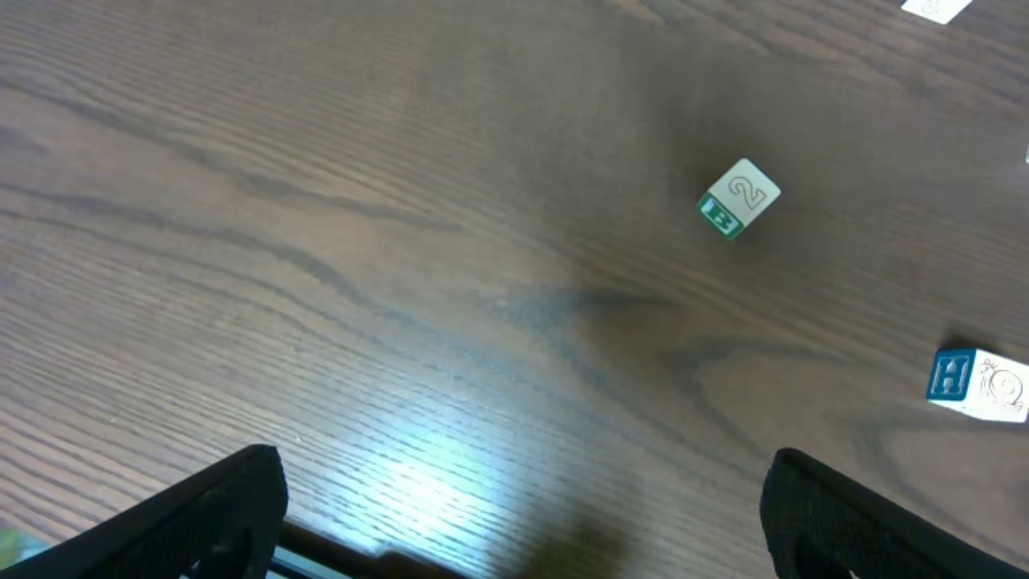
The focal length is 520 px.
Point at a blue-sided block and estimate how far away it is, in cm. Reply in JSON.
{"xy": [952, 367], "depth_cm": 28.7}
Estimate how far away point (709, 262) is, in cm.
32.0
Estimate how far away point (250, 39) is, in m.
0.367
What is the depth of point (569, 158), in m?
0.337
